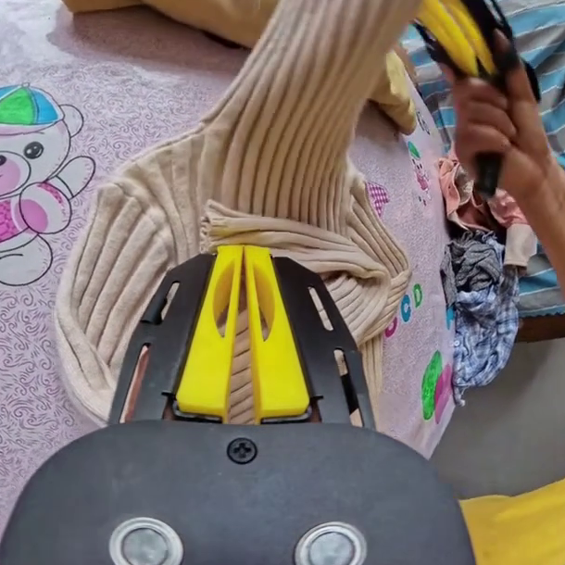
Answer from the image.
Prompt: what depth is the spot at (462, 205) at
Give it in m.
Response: Roughly 0.665 meters

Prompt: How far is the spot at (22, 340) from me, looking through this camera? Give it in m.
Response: Roughly 0.099 meters

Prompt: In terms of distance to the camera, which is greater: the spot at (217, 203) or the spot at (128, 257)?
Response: The spot at (217, 203)

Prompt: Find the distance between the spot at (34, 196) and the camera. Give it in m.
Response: Roughly 0.105 meters

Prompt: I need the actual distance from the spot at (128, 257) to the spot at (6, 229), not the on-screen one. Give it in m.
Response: Roughly 0.082 meters

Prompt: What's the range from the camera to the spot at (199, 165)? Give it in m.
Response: Roughly 0.154 meters

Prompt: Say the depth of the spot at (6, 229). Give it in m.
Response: Roughly 0.093 meters

